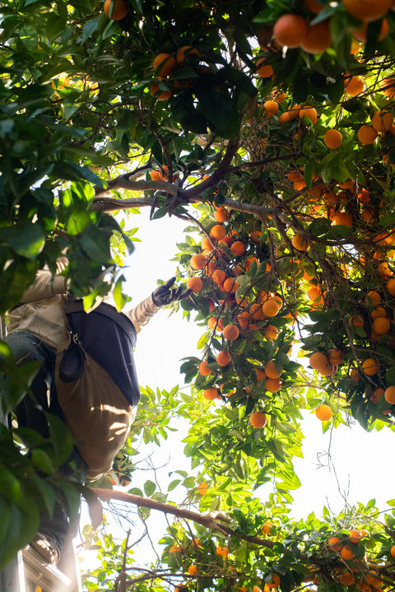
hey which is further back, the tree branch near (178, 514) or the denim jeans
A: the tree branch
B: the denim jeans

A

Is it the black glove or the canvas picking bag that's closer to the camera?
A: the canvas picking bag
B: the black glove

A

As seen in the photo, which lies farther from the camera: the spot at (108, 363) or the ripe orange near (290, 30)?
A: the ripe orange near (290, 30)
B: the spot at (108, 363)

B

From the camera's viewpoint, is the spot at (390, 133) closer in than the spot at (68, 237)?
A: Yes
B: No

B

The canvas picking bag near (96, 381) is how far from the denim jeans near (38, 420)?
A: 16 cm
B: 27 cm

B

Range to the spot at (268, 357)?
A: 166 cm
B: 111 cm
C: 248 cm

C

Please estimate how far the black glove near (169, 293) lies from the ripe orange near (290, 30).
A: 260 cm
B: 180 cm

B

